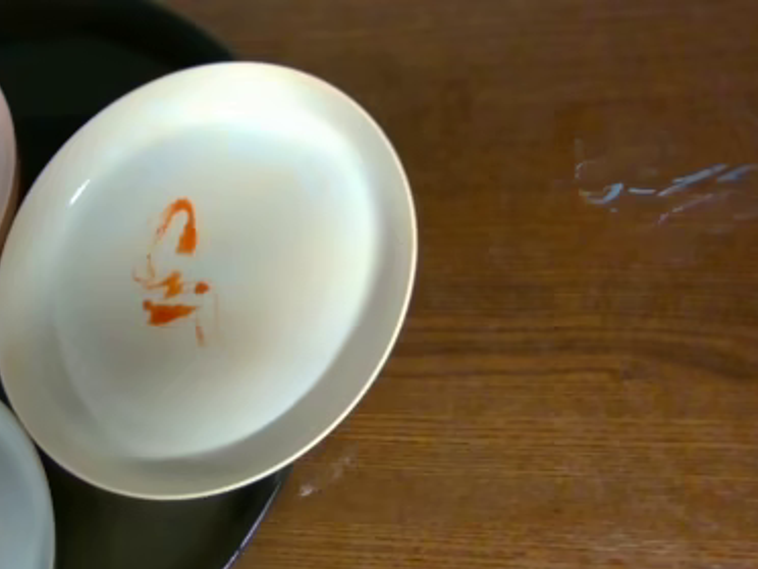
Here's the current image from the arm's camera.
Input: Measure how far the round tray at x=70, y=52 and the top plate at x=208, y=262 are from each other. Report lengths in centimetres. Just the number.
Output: 16.4
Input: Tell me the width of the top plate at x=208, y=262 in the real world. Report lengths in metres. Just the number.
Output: 0.184
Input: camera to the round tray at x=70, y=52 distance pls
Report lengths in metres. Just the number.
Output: 0.354
